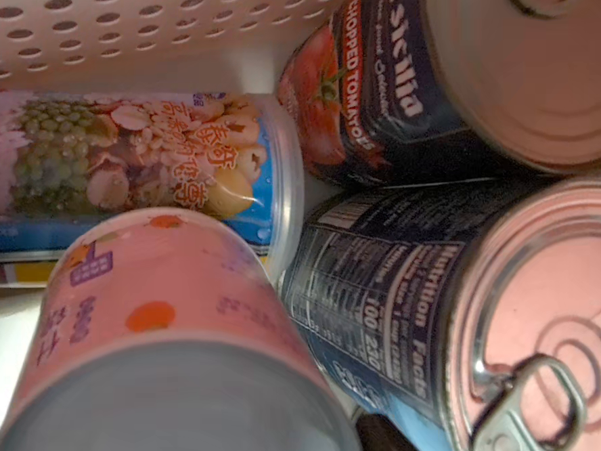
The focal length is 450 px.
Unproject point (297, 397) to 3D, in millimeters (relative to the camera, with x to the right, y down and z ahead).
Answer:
(-2, 27, 82)

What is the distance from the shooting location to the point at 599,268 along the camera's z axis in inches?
5.33

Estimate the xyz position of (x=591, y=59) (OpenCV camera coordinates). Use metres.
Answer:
(0.069, -0.040, 0.134)

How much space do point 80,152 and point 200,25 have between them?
7.5 cm

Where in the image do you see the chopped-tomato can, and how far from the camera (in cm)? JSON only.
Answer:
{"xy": [514, 19], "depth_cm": 12.6}

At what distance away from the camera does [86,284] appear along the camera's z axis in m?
0.096

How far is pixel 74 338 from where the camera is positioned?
0.254ft

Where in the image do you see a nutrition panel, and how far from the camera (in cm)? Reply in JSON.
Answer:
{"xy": [395, 302], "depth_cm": 13.5}

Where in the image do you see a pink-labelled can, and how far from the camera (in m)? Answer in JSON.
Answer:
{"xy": [162, 329], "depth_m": 0.076}

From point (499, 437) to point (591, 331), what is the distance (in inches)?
1.35

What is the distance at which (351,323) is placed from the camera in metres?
0.154

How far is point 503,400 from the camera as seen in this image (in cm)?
12.7

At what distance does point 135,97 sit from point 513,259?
0.378 ft

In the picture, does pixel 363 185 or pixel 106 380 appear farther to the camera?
pixel 363 185

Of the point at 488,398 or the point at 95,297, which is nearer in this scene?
the point at 95,297

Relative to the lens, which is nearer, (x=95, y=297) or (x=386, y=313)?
(x=95, y=297)

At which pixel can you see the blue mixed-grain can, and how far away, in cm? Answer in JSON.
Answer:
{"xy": [55, 173], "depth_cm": 12.1}

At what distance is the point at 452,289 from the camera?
0.121m

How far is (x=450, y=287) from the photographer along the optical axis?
0.122m

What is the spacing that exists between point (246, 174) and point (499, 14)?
75mm

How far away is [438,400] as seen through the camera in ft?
0.398
